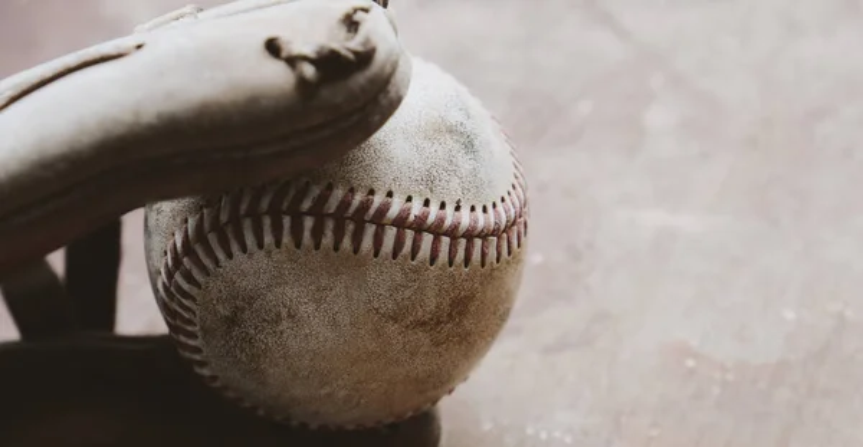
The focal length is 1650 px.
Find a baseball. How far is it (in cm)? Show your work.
Position in the image: (353, 268)
Edge pixels: (186, 357), (522, 178)
Apparent span = sqrt((522 - 186)**2 + (357 - 178)**2) = 381 px
Real span ~ 7.3 cm
Depth = focal length * real span / apparent span = 1650 * 7.3 / 381 = 31.6 cm
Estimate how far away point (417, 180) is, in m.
0.313
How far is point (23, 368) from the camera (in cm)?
36.4
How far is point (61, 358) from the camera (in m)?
0.365
